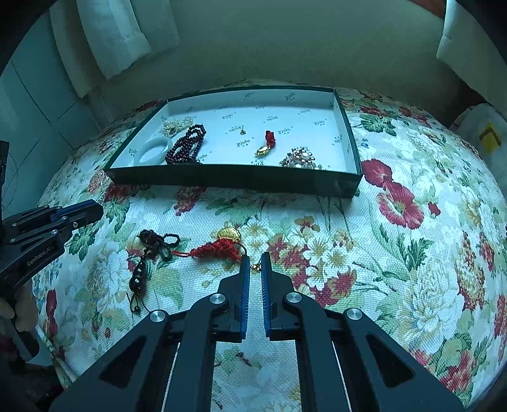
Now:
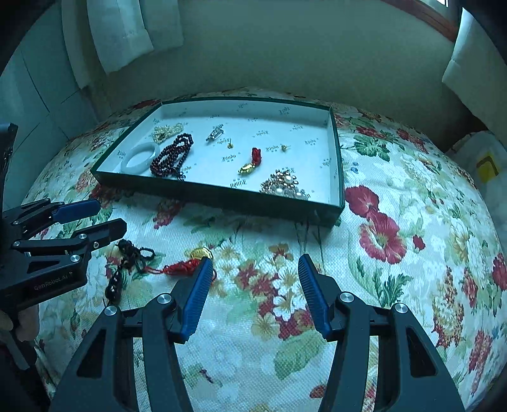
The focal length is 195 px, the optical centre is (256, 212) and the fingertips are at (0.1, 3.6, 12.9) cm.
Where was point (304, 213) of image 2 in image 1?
[325, 185]
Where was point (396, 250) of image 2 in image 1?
[414, 216]
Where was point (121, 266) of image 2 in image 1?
[144, 256]
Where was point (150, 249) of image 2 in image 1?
[175, 234]
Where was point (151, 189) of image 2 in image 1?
[169, 179]
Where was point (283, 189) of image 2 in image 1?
[302, 165]
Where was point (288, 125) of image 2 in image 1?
[295, 109]
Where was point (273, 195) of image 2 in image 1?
[295, 169]
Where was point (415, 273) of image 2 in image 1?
[434, 237]
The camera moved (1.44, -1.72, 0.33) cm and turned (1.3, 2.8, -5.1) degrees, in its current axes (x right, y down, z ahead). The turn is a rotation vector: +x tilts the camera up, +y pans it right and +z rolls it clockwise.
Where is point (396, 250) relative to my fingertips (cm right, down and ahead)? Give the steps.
In image 1: (414, 216)
Lens distortion: too large to triangulate
Depth by eye ≈ 16.3 cm
Right of the camera ≈ 14.8 cm
Down from the camera ≈ 4.0 cm
Offset = (right, down, depth) − fingertips = (14.8, 4.0, 16.3) − (0.1, 3.6, 12.9) = (14.7, 0.4, 3.4) cm
Would closing now pinch that exact spot? no
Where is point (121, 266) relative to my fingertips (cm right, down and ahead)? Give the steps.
In image 1: (144, 256)
Lens distortion: too large to triangulate
Depth by eye ≈ 15.9 cm
Right of the camera ≈ -13.8 cm
Down from the camera ≈ 5.5 cm
Offset = (right, down, depth) − fingertips = (-13.8, 5.5, 15.9) − (0.1, 3.6, 12.9) = (-13.9, 1.9, 3.0) cm
Would closing now pinch that exact spot? no
